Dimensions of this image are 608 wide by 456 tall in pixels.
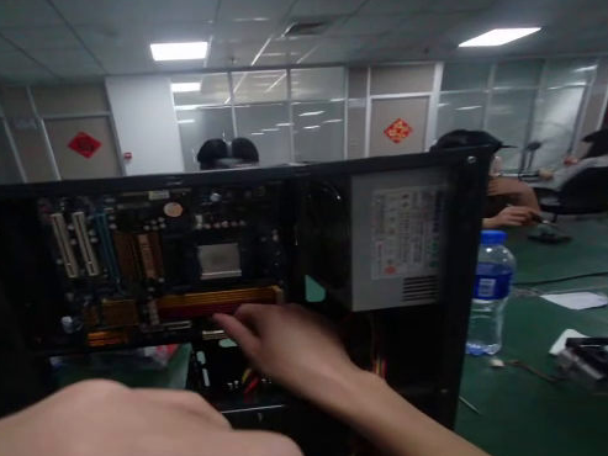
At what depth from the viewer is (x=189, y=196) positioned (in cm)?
38.7

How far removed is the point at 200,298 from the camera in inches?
15.64

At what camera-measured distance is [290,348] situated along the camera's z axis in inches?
11.35

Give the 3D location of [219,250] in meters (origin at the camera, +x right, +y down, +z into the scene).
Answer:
(-0.091, 0.031, 0.402)

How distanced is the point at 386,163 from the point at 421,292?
0.446ft

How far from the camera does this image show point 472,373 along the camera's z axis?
21.52 inches

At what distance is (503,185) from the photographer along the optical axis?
66.92 inches

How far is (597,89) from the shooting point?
909.5 cm

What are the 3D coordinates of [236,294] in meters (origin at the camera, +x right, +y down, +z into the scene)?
(-0.076, 0.098, 0.412)

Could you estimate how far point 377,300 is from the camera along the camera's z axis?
0.998ft

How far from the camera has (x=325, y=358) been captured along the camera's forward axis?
0.948 ft

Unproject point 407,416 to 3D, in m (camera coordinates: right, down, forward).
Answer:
(0.069, 0.168, 0.257)

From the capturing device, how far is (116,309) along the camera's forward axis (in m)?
0.378
